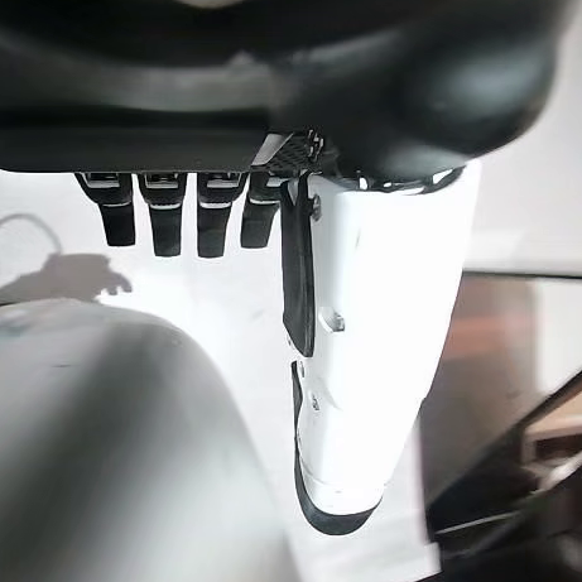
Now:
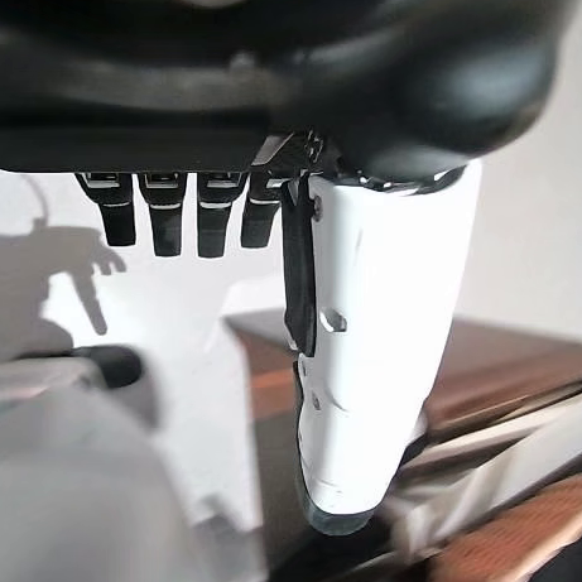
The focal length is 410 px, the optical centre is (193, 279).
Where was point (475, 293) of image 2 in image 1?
out of view
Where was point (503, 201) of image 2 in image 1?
out of view
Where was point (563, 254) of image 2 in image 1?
out of view
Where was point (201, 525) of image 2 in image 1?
hidden
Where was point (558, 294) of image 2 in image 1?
out of view
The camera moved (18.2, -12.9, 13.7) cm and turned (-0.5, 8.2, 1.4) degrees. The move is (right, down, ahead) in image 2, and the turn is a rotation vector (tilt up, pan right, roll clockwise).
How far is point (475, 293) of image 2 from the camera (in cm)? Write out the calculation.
In image 1: out of view, so can't triangulate
Estimated depth: about 78.1 cm
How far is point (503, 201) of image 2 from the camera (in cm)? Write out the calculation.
In image 1: out of view, so can't triangulate
Estimated depth: about 83.8 cm
